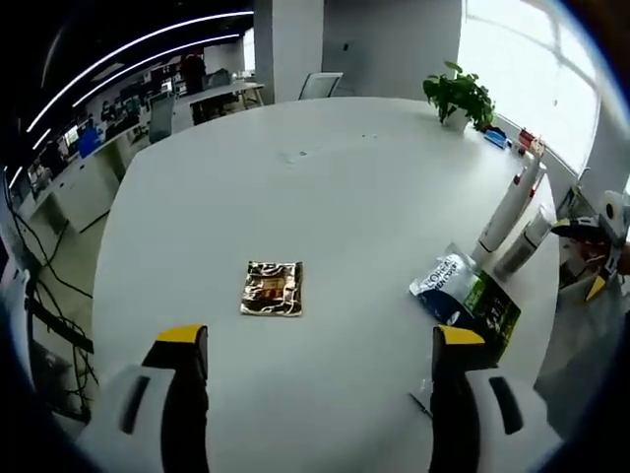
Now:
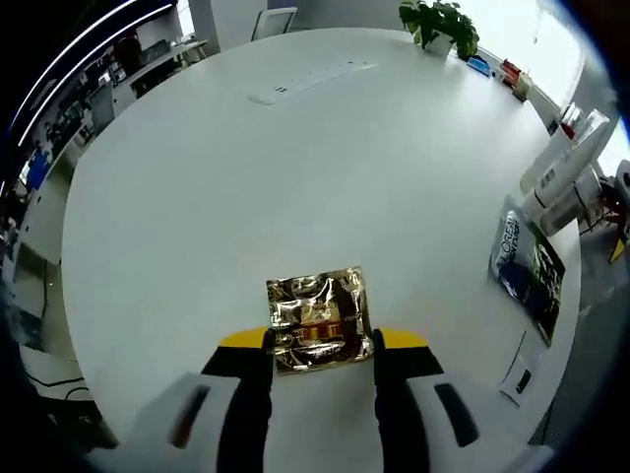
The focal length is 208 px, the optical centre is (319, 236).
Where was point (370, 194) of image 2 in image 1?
[329, 229]
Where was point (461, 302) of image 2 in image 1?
[374, 305]
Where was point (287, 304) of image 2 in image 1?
[257, 276]
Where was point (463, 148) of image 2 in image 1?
[424, 207]
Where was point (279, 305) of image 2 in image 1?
[252, 275]
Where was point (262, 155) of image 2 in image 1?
[273, 195]
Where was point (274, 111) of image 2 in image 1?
[290, 168]
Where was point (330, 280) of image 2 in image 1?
[286, 268]
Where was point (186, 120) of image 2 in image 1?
[232, 159]
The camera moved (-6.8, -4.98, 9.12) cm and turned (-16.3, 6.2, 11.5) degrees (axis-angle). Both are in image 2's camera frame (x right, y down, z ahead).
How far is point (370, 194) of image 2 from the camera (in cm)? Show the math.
Same point in image 1: (329, 229)
Lens distortion: small
Without the rotation = (329, 229) rotated by (16.3, -6.2, -11.5) degrees = (299, 168)
Parallax in x = 299 − 370 = -71 px
Pixels from centre = 299 − 319 = -20 px
Depth = (focal length × move right − pixels from centre × move ahead) ÷ parallax = (208 × (-6.8) − (-20) × 9.12) ÷ (-71) = (-1414.4 − (-182.4)) ÷ (-71) = -1232 ÷ (-71) = 17.4 cm
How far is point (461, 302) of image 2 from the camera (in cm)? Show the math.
Same point in image 1: (374, 305)
Lens distortion: too large to triangulate
Estimated depth ≈ 12.8 cm
